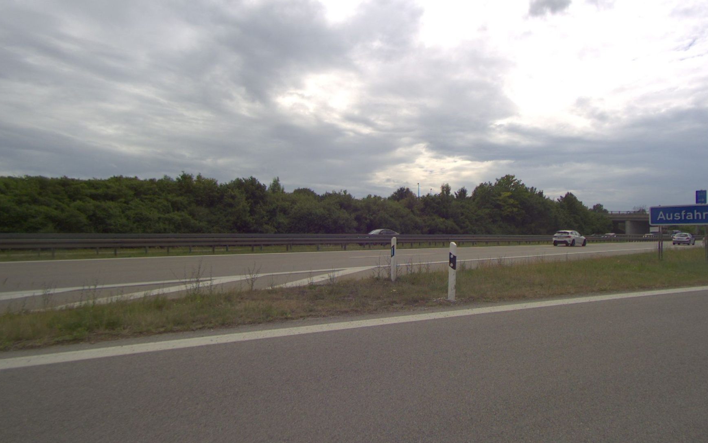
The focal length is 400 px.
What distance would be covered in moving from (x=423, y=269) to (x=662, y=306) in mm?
5327

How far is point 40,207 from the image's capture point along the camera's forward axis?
2971cm

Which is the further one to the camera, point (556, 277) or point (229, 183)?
point (229, 183)

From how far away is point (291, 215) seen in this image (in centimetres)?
4452

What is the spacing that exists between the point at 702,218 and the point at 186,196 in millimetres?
38851

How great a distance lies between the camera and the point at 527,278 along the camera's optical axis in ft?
35.0

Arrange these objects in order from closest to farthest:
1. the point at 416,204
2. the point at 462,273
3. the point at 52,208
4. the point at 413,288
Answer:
the point at 413,288
the point at 462,273
the point at 52,208
the point at 416,204

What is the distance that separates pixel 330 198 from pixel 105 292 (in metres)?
50.9

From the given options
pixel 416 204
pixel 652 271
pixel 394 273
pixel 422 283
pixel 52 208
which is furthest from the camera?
pixel 416 204

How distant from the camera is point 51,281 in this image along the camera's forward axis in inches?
344

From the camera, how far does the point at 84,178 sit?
3564 centimetres

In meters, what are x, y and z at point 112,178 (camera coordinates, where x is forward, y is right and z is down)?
(37.78, -22.25, -3.79)

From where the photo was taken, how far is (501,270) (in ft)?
37.6

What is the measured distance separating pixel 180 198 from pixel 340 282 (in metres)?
33.1

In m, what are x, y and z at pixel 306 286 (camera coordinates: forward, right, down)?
(8.47, -1.00, 1.31)

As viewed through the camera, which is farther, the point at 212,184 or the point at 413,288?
the point at 212,184

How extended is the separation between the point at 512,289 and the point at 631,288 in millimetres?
2910

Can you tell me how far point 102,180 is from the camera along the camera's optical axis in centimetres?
3638

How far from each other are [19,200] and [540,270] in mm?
34977

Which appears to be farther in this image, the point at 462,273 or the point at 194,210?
the point at 194,210

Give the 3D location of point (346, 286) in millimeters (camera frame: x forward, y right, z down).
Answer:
(8587, -161, 1321)

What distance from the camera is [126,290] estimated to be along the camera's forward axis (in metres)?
7.79

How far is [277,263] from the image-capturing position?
1330 centimetres
